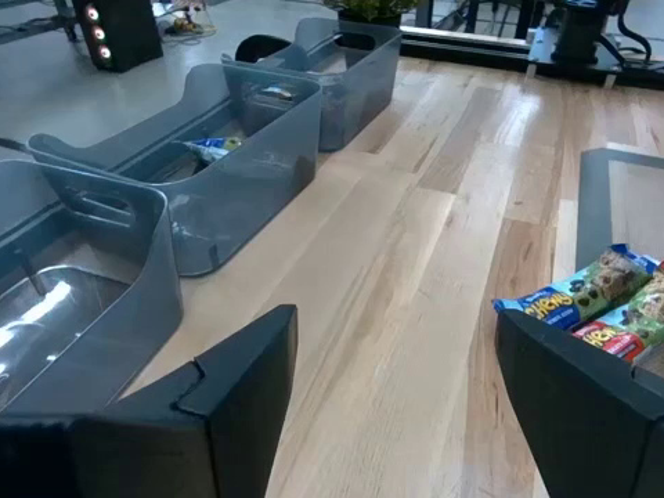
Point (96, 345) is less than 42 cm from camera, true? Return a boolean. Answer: true
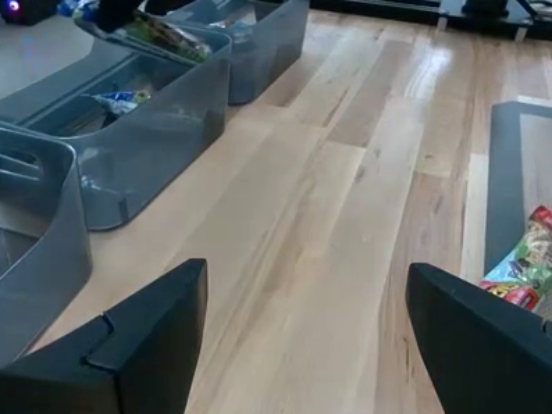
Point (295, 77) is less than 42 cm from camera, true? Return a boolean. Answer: false
